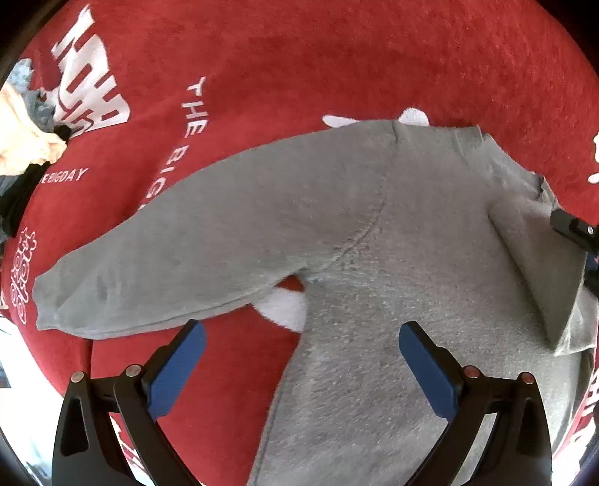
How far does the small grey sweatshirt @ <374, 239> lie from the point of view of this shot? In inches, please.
About 5.7 in

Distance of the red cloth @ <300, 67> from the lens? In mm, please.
About 163 mm

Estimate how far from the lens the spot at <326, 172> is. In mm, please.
About 167 mm

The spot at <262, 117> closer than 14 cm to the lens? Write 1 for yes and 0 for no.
0

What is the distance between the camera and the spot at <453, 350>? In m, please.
About 0.117 m

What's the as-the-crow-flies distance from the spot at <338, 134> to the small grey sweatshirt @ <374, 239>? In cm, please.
About 10.5 cm

